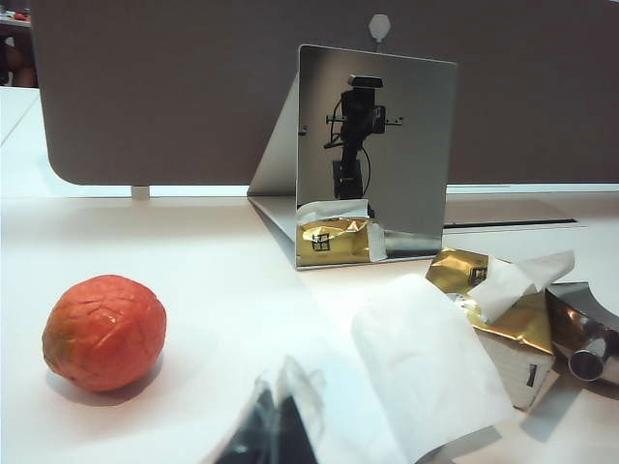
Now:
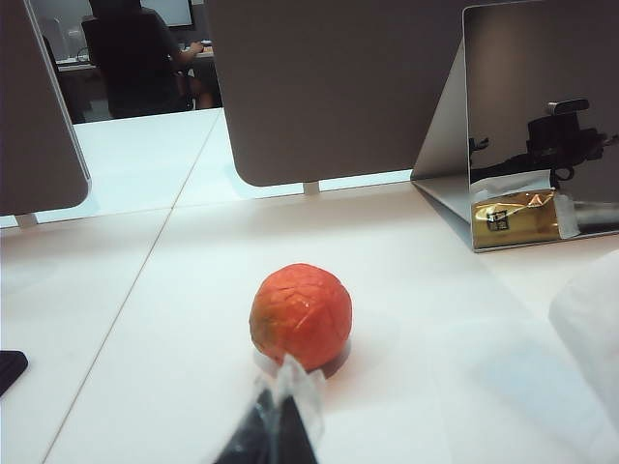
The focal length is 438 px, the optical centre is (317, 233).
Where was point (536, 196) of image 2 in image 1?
[353, 223]
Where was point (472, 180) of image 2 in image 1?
[301, 202]
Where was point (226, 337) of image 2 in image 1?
[13, 355]
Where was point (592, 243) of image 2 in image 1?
[393, 267]
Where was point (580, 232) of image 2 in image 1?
[387, 256]
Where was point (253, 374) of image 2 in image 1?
[44, 396]
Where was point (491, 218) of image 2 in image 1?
[316, 240]
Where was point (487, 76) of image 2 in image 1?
[318, 111]
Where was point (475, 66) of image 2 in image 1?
[307, 99]
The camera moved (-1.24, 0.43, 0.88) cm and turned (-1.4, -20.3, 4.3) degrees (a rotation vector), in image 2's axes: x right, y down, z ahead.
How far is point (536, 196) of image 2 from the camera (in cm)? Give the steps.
Match in image 1: (353, 223)
Lens distortion: small
With the camera's turn undone = (353, 223) rotated by (1.4, 20.3, -4.3) degrees = (520, 201)
Disparity in x = 520 - 536 = -16 px
Pixels from centre = 520 - 317 = 203 px
Depth = (focal length * move right - pixels from centre * move ahead) / disparity = (438 * (-1.24) - 203 * 0.88) / (-16) = (-543.12 - 178.64) / (-16) = -721.76 / (-16) = 45.1 cm
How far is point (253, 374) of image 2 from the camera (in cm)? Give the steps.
Match in image 1: (44, 396)
Lens distortion: small
With the camera's turn undone = (44, 396) rotated by (1.4, 20.3, -4.3) degrees = (238, 376)
Disparity in x = 238 - 253 = -15 px
Pixels from centre = 238 - 317 = -79 px
Depth = (focal length * move right - pixels from centre * move ahead) / disparity = (438 * (-1.24) - (-79) * 0.88) / (-15) = (-543.12 - (-69.52)) / (-15) = -473.6 / (-15) = 31.6 cm
